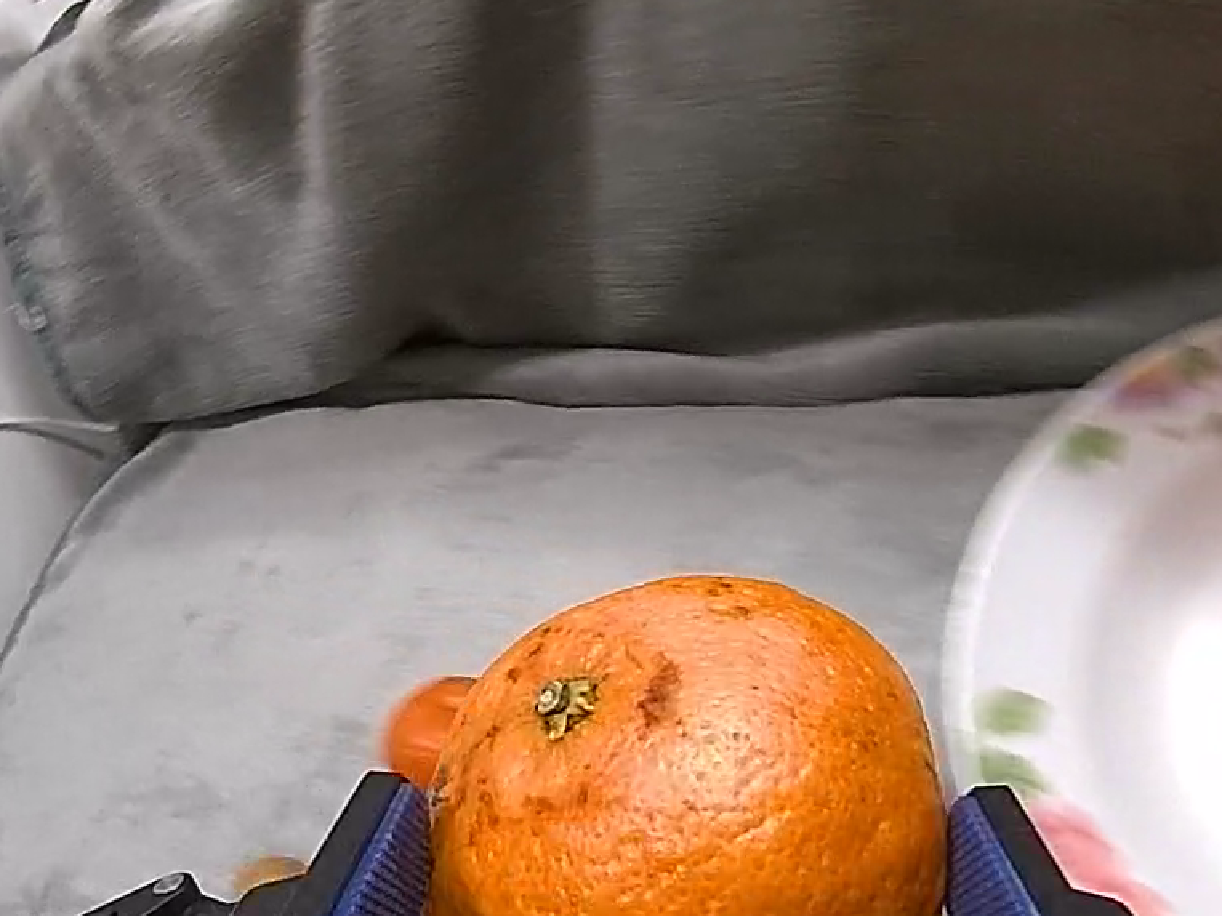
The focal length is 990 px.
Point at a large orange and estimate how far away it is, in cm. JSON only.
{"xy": [683, 809], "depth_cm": 10.1}
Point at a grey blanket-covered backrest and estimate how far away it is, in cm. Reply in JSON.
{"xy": [968, 0], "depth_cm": 17.2}
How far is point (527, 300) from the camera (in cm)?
32.8
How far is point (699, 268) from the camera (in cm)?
27.9
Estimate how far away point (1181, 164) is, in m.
0.191
